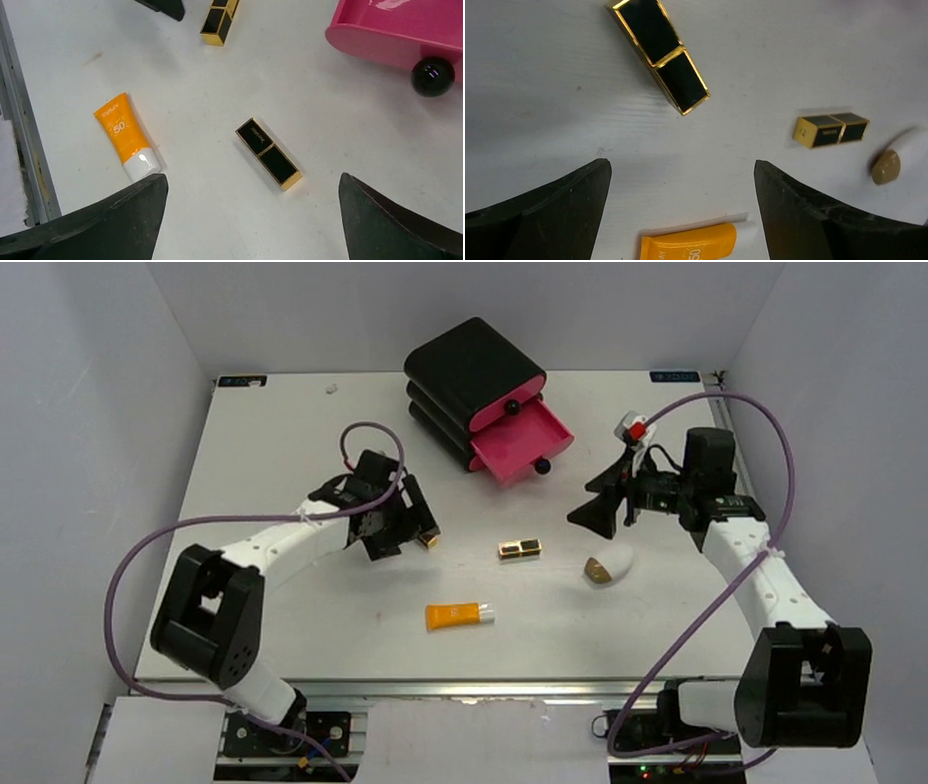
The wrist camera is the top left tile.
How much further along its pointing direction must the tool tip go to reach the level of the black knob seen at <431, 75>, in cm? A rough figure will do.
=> approximately 11 centimetres
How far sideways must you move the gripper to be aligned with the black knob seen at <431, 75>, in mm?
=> 125 millimetres right
